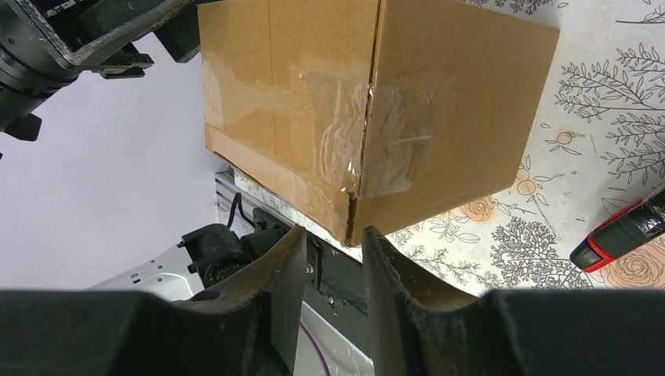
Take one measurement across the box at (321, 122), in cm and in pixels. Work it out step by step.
Actual size ≈ 23.8 cm
Opposite edges: (205, 122), (532, 122)
Size in pixels = 532 - 205 = 327 px
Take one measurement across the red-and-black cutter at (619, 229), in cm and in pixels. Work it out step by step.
Actual size ≈ 2.0 cm
Opposite edges: (612, 215), (631, 250)
Size in pixels = √((631 - 612)² + (250 - 215)²) = 40 px
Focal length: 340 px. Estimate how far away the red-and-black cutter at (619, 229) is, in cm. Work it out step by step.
Distance = focal length · actual size / size in pixels = 340 · 2.0 / 40 = 17.0 cm
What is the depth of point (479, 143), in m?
0.198
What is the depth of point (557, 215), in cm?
23.3
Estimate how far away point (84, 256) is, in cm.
65.4
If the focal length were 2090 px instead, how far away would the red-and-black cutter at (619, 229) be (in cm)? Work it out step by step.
Distance = focal length · actual size / size in pixels = 2090 · 2.0 / 40 = 104.5 cm
